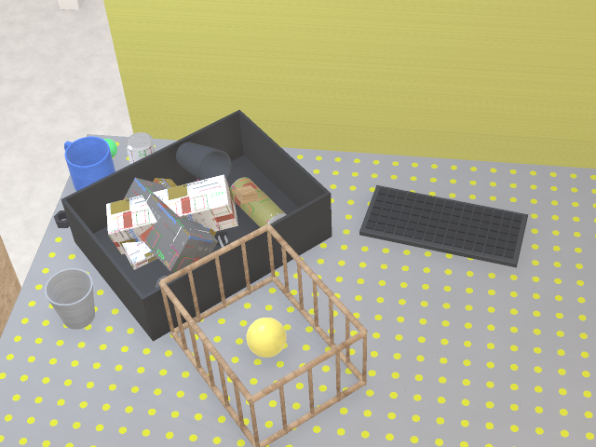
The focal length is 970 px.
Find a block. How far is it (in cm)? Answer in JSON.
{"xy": [246, 194], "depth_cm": 184.5}
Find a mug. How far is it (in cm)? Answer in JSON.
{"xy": [88, 155], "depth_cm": 200.8}
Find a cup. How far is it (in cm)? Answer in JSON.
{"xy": [211, 163], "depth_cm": 189.3}
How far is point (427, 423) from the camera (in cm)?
159.0
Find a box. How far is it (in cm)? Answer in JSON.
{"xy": [182, 200], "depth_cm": 175.1}
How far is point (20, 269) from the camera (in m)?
3.022
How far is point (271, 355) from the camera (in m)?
1.661
